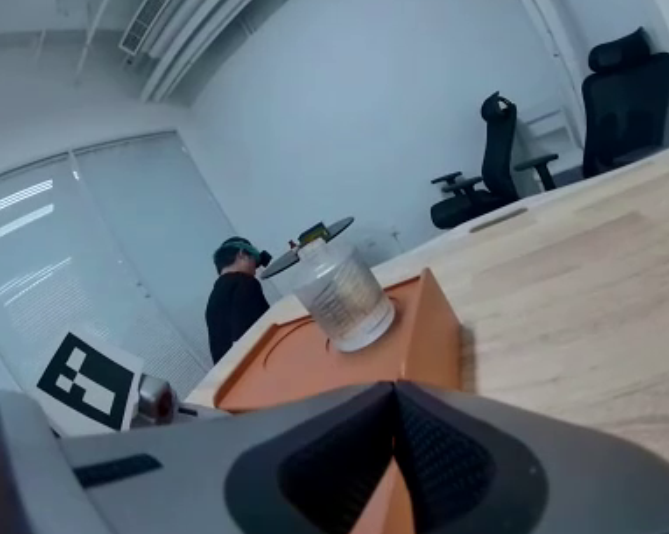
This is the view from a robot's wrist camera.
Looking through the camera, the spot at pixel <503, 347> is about 0.2 m away.
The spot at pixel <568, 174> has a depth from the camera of 1.2 m.
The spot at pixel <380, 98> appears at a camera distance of 1.8 m.
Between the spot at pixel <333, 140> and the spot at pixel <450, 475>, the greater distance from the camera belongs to the spot at pixel <333, 140>.
